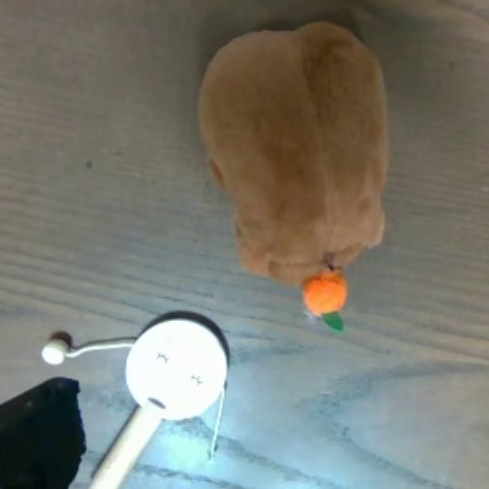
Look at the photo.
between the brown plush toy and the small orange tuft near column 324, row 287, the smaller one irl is the small orange tuft.
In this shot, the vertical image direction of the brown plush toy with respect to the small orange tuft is up.
